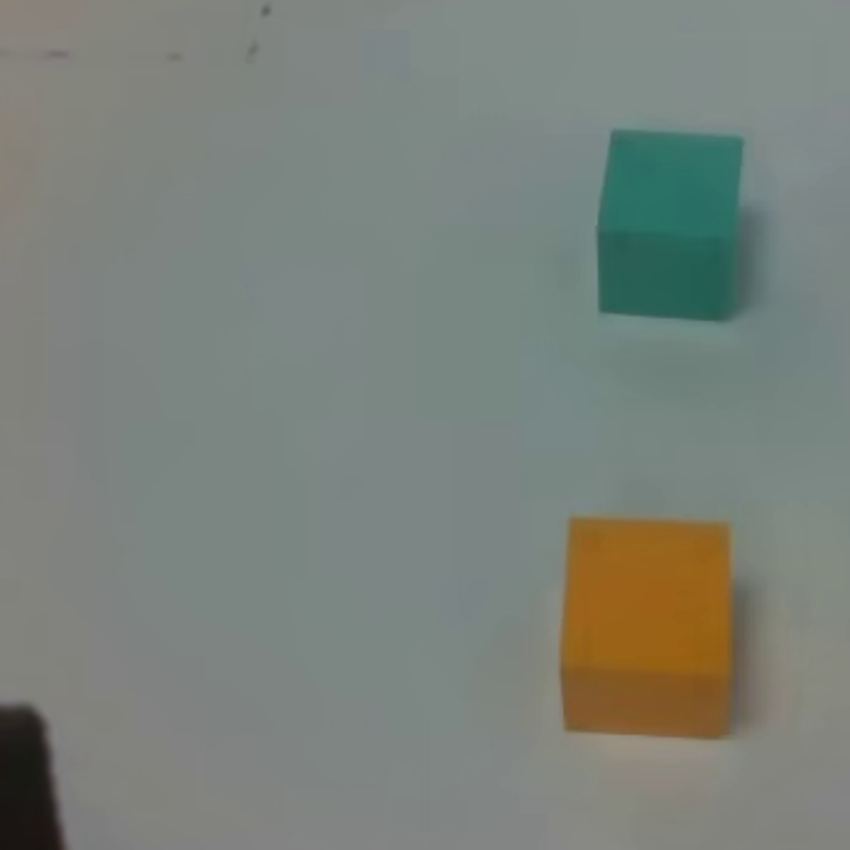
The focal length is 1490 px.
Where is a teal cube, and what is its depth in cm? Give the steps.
Location: (674, 184)
Endpoints: (665, 316), (673, 132)
Size in pixels = sqrt((673 - 665)**2 + (316 - 132)**2) = 184 px
Physical size ~ 5.5 cm
Depth = focal length * physical size / size in pixels = 1490 * 5.5 / 184 = 44.5 cm
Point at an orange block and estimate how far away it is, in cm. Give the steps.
Location: (647, 608)
Endpoints: (646, 522), (646, 733)
Size in pixels = 733 - 522 = 211 px
Physical size ~ 5.2 cm
Depth = focal length * physical size / size in pixels = 1490 * 5.2 / 211 = 36.7 cm
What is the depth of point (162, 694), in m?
0.387
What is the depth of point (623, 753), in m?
0.372
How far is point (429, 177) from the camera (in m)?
0.500
